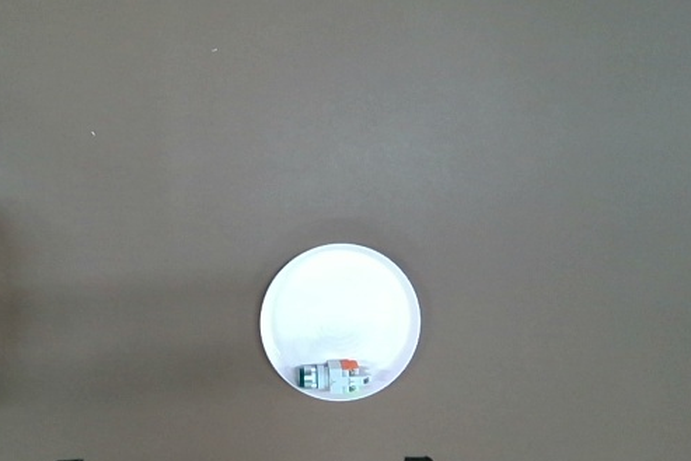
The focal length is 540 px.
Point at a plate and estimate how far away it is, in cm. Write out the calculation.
Location: (341, 303)
Edge pixels: (260, 322), (419, 322)
Span in pixels = 419 - 260 = 159 px
Physical span: about 18.5 cm
Distance = focal length * physical span / span in pixels = 540 * 18.5 / 159 = 62.8 cm
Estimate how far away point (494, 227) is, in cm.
63.1
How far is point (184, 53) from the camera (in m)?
0.610
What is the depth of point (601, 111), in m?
0.616
